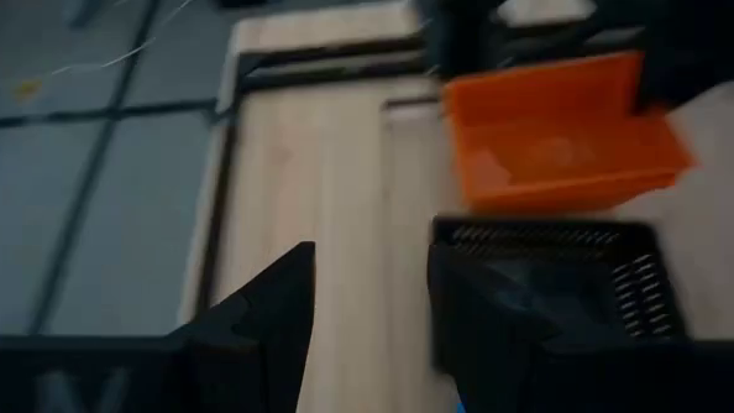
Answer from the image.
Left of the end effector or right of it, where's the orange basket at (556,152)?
right
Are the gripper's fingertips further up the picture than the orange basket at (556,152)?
no
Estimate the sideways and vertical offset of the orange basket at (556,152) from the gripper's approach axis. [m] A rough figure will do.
0.18 m to the right, 0.03 m down
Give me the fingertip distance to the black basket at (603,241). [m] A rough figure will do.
0.26 m
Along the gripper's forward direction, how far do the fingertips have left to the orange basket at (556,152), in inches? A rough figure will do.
10 in
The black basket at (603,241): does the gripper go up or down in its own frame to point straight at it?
down
